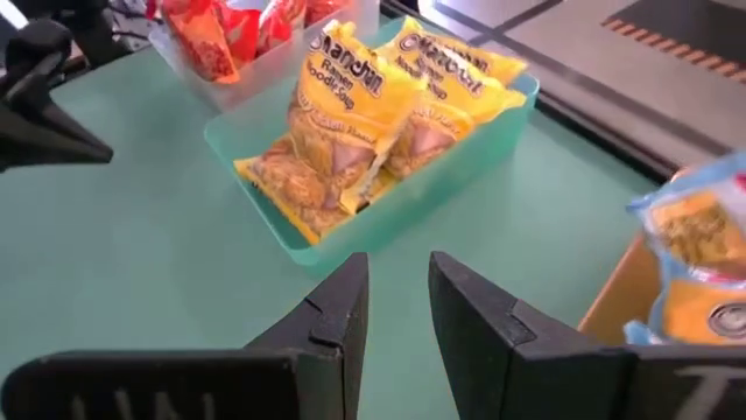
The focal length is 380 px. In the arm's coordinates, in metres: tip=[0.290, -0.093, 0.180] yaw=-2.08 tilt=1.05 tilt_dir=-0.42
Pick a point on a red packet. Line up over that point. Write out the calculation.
Red packet: pixel (208, 41)
Going straight down, the gripper lands at: (432, 410)
Gap right in the image ≈ -0.185 m
Gap up in the image ≈ 0.309 m
Image right, in the arm's axes = (cos(yaw), sin(yaw)) = (cos(-2.08), sin(-2.08)) = (-0.487, -0.873)
Image up, in the arm's axes = (-sin(yaw), cos(yaw)) = (0.873, -0.487)
Move = gap right × image right + gap up × image up = -0.185 × (-0.487, -0.873) + 0.309 × (0.873, -0.487) = (0.360, 0.011) m
New position = tip + move = (0.290, -0.093) + (0.360, 0.011) = (0.650, -0.082) m
Distance to move = √(0.360² + 0.011²) = 0.360 m
Lined up before the move (within 0.02 m)? 0.360 ≥ 0.02, so no
